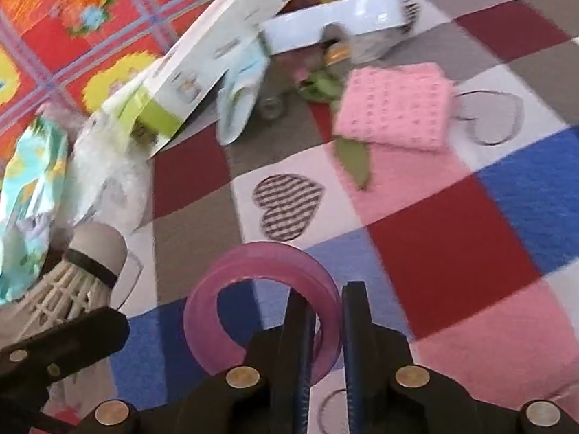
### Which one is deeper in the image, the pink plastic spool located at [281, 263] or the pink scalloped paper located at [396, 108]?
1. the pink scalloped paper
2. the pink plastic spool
1

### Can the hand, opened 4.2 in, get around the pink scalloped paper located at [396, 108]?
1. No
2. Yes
2

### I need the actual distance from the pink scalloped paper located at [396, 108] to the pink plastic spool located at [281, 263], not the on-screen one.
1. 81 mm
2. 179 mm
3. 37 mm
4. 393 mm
2

